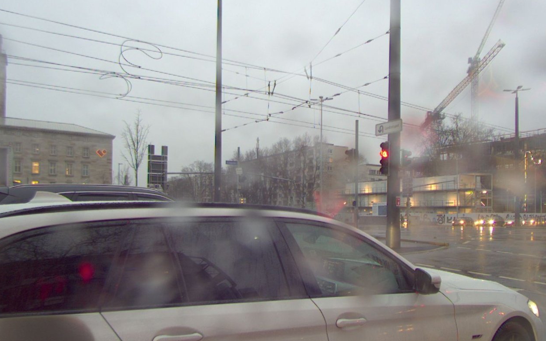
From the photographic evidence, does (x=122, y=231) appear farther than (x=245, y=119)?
No

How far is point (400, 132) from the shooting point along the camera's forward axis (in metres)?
14.6

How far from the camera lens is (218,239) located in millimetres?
2253

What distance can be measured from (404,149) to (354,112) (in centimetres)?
211

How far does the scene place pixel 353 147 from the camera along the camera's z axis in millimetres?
16473

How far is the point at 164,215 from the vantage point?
2.08 meters

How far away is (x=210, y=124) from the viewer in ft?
76.3

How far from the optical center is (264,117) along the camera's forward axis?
2137 centimetres

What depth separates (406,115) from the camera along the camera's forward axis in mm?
14621

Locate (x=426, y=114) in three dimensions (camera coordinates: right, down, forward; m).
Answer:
(5.08, -1.79, 14.54)

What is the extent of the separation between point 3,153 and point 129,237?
5390 centimetres

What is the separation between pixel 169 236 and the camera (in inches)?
84.6

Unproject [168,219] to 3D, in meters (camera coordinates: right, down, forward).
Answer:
(-0.52, 0.23, 2.11)

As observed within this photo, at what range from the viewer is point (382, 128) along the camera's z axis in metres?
15.1

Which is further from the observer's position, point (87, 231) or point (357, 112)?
point (357, 112)

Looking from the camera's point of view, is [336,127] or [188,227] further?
[336,127]

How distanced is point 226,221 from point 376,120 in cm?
1364

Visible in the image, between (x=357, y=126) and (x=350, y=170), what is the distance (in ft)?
5.45

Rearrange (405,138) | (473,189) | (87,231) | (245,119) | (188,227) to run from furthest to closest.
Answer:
(473,189), (245,119), (405,138), (188,227), (87,231)

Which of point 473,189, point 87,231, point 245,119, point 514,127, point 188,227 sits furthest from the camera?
point 473,189

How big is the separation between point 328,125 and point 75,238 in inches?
544

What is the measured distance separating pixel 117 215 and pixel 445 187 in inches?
3206

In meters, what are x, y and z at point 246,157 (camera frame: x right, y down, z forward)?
(-1.45, -0.69, 23.49)
